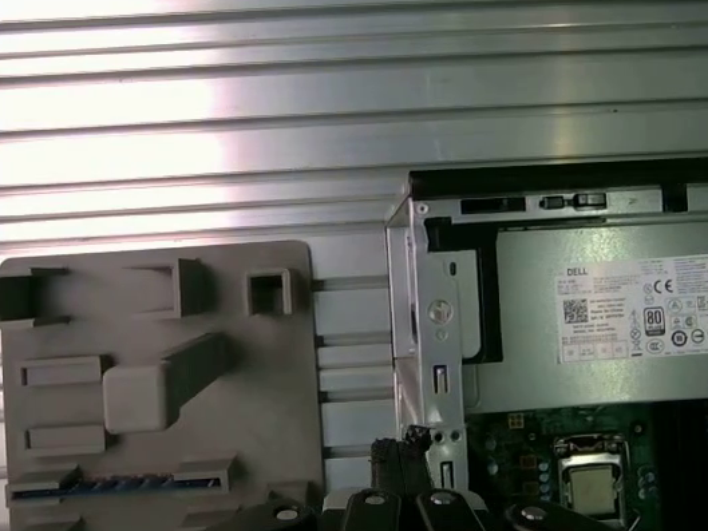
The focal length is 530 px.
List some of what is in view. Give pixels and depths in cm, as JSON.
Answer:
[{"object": "thin blue strip", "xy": [99, 483], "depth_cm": 36.6}]

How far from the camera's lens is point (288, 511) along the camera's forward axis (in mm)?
106

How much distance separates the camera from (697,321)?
22.3 cm

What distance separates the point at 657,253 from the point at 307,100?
25.6cm

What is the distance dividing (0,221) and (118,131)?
0.350 ft

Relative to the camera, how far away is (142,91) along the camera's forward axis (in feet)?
1.26

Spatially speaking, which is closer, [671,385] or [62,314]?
[671,385]

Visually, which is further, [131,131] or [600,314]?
[131,131]

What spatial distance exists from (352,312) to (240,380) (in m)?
0.09

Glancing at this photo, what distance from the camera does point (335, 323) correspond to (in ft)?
1.25

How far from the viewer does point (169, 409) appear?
9.41 inches

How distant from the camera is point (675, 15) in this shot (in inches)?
15.10

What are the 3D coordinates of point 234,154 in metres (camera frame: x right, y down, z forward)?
(-0.086, -0.080, 0.383)

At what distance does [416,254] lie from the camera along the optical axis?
211mm

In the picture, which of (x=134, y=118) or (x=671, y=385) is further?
(x=134, y=118)

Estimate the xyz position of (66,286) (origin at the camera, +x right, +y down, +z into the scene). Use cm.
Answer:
(-20.3, 1.5, 37.6)

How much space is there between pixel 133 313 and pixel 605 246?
0.30m

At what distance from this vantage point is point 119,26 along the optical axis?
38.5 centimetres
